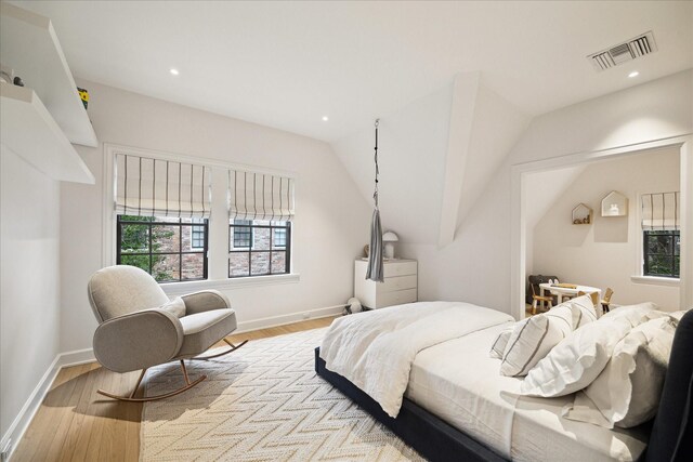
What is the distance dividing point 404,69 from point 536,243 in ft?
14.9

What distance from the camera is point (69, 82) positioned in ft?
6.00

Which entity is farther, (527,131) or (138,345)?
(527,131)

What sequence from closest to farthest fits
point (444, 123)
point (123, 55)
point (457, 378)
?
point (457, 378) → point (123, 55) → point (444, 123)

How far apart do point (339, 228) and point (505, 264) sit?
2359 millimetres

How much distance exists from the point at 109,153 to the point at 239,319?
230 cm

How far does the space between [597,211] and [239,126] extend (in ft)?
18.6

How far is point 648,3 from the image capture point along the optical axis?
5.88 ft

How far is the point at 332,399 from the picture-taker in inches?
85.5

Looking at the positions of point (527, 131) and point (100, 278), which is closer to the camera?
point (100, 278)

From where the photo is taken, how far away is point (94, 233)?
2873 mm

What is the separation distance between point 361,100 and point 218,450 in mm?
3190

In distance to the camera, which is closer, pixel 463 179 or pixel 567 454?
pixel 567 454

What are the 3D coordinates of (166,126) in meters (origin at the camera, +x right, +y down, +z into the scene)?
(-2.01, -1.17, 3.25)

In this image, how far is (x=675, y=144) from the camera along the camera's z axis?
2432mm

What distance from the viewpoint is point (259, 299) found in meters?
3.86

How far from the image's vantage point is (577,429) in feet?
3.65

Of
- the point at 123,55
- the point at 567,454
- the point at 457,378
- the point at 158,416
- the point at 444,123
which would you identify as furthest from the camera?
the point at 444,123

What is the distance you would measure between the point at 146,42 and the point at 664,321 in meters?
3.66

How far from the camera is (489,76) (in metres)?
2.63

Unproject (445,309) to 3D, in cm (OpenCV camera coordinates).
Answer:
(85, 68, 251)

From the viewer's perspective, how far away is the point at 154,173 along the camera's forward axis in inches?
125

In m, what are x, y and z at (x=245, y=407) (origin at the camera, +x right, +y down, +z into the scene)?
(-0.73, 1.27, 2.10)
